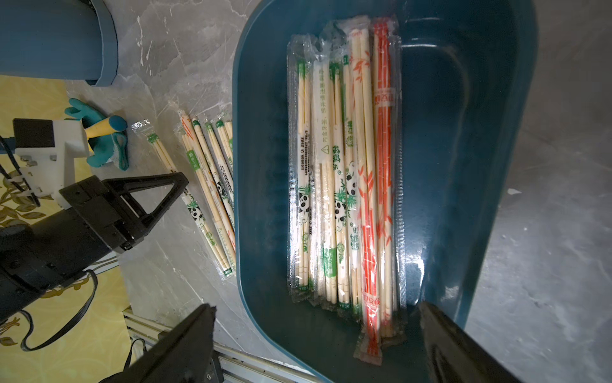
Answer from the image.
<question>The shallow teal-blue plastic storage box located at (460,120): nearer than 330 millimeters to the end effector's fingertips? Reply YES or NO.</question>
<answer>YES</answer>
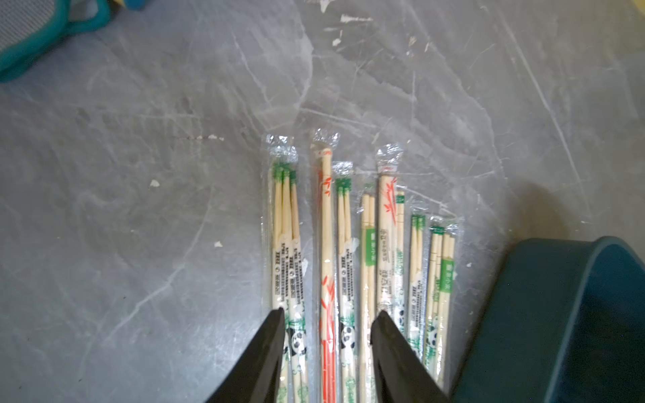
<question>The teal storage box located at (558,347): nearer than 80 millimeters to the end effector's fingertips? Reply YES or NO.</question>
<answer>NO</answer>
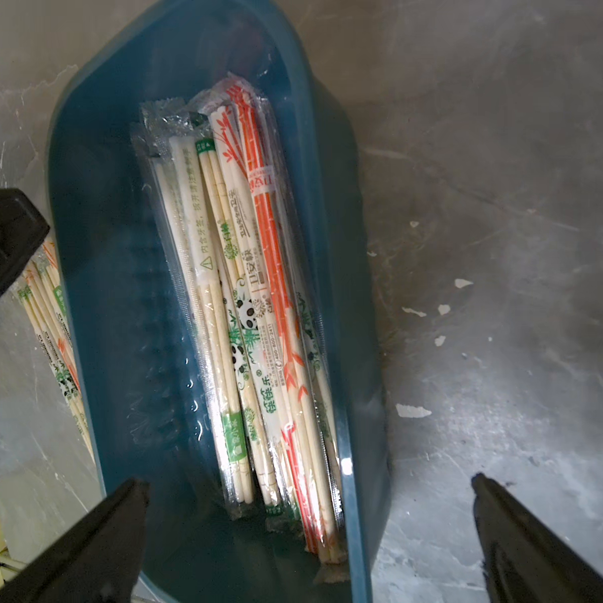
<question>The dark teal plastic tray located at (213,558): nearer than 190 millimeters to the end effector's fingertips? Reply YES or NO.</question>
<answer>YES</answer>
